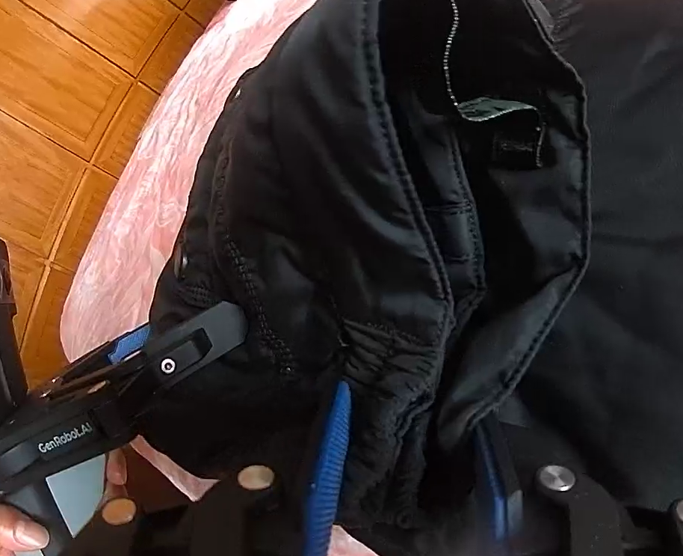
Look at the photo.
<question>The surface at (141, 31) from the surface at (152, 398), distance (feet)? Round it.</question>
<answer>6</answer>
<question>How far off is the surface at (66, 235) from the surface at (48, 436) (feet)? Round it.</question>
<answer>5</answer>
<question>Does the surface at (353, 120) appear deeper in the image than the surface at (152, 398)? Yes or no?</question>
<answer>no</answer>
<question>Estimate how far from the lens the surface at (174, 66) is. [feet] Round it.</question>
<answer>6</answer>
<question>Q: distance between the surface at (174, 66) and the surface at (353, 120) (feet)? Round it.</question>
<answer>6</answer>
